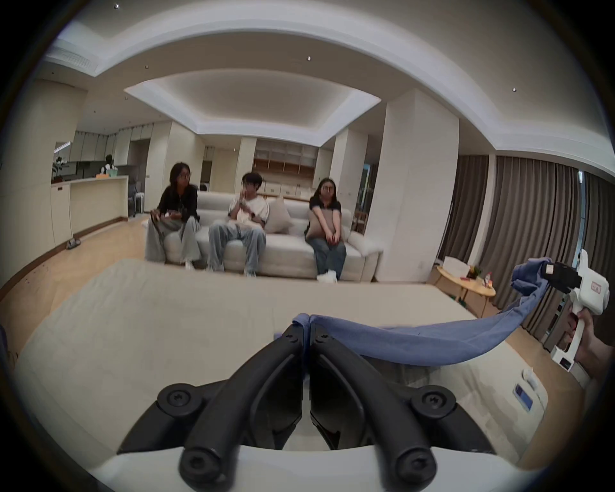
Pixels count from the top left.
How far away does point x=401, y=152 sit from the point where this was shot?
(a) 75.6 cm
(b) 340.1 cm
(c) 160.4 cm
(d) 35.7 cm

c

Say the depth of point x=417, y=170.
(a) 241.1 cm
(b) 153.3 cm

b

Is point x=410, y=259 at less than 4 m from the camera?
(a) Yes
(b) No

a

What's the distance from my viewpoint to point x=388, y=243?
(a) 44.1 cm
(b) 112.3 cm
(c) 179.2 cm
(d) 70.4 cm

c

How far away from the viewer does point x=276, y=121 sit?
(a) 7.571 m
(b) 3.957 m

b

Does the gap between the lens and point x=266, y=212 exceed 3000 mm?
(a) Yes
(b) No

b

